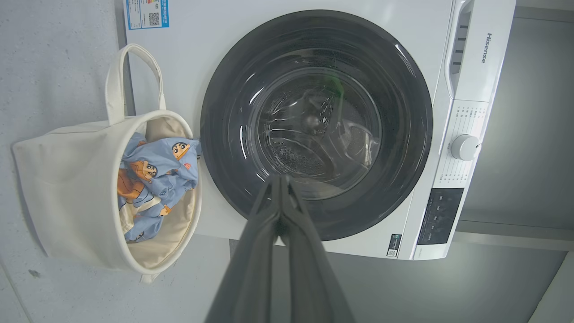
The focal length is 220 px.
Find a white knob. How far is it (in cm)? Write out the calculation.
Pixel: (464, 147)
Opposite edges: (457, 159), (470, 135)
Span in pixels = √((470 − 457)² + (159 − 135)²) = 27 px
True span ≈ 6.5 cm
Depth = focal length × true span ÷ span in pixels = 220 × 6.5 ÷ 27 = 53.0 cm
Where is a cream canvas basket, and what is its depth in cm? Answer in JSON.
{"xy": [63, 188], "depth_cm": 34.8}
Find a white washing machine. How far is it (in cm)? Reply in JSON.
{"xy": [188, 58], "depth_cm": 52.2}
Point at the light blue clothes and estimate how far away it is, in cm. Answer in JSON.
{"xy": [157, 175], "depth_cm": 42.4}
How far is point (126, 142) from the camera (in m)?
0.34
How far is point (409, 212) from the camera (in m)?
0.57
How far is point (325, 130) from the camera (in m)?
0.56
